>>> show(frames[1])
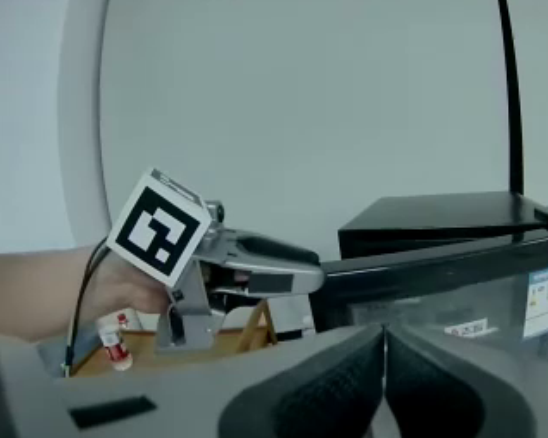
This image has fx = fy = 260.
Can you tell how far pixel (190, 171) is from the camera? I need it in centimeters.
Somewhere near 104.9 cm.
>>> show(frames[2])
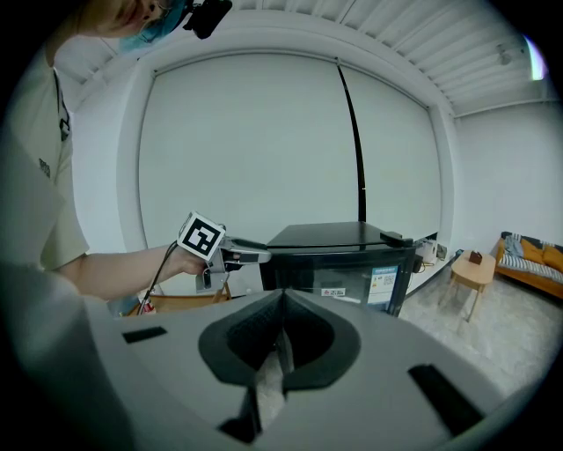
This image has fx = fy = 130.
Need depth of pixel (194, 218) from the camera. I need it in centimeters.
20.8 cm or so.
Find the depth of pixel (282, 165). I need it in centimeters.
Approximately 88.0 cm.
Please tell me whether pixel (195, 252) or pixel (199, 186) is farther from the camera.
Pixel (199, 186) lies farther out.
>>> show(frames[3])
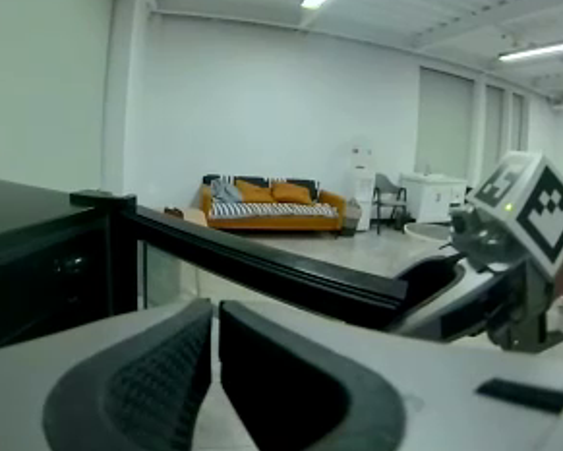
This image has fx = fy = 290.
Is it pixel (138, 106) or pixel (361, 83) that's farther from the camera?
Pixel (361, 83) sits farther back.
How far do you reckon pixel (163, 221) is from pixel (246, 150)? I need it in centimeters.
Looks like 358.6 cm.
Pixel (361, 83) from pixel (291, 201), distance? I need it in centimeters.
213.6 cm
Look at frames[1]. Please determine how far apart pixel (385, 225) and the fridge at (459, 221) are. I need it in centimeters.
12.6 cm or so.
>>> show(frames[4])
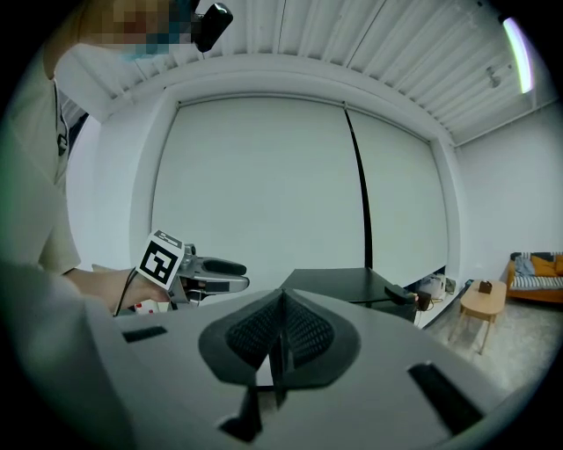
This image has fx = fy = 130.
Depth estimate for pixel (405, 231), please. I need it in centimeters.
About 108.0 cm from the camera.
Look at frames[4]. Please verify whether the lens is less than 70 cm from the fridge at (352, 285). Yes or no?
yes
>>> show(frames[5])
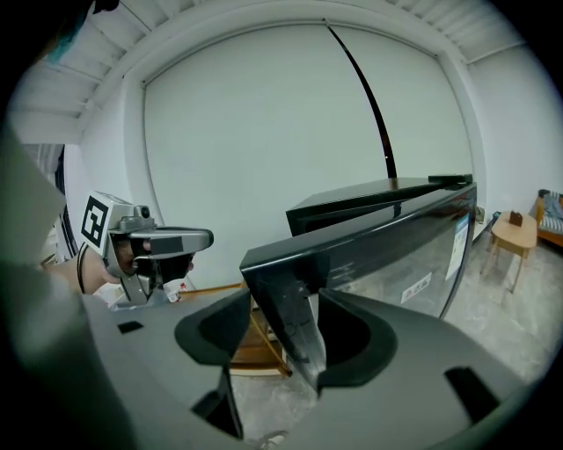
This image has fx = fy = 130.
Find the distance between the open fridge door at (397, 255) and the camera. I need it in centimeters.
The depth is 9.6 cm.
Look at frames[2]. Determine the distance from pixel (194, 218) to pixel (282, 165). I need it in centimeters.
Approximately 80.2 cm.
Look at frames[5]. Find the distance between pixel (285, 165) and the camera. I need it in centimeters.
Pixel (285, 165) sits about 78.8 cm away.
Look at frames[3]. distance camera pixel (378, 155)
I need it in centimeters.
Its depth is about 455.9 cm.
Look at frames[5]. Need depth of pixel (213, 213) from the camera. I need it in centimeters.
84.7 cm.
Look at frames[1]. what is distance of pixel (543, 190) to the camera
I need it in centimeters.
74.5 cm from the camera.
